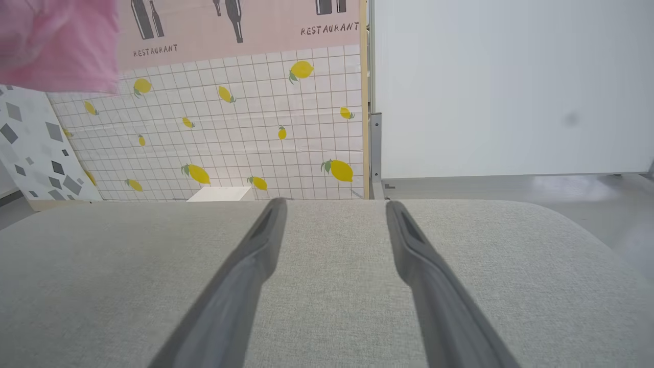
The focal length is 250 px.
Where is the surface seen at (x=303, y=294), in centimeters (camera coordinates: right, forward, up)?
(-2.5, 25.9, -11.5)

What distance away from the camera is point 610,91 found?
806 millimetres

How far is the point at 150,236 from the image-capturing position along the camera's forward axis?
0.38 m

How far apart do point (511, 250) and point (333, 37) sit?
0.69 m

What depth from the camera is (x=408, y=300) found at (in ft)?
0.79

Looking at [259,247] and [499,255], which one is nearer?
[259,247]

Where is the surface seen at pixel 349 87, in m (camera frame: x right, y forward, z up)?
(0.065, 0.783, 0.294)

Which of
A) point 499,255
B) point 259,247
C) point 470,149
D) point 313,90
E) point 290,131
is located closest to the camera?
point 259,247

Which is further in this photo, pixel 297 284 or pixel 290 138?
pixel 290 138

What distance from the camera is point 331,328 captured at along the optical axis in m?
0.22

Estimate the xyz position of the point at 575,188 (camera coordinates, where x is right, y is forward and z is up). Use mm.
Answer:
(998, 992, -25)

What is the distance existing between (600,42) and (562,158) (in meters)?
0.39

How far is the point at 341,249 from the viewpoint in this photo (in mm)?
317

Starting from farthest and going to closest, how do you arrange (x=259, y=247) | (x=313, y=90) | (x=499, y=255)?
(x=313, y=90) > (x=499, y=255) > (x=259, y=247)

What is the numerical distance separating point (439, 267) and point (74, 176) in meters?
1.57

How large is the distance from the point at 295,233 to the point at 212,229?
132mm

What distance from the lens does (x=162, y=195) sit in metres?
1.08

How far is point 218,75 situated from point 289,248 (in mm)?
726

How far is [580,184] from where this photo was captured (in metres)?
0.98

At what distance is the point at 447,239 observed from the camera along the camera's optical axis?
1.040ft

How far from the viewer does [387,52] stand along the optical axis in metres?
0.84

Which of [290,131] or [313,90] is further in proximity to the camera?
[290,131]

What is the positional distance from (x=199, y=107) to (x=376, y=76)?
62.5 cm
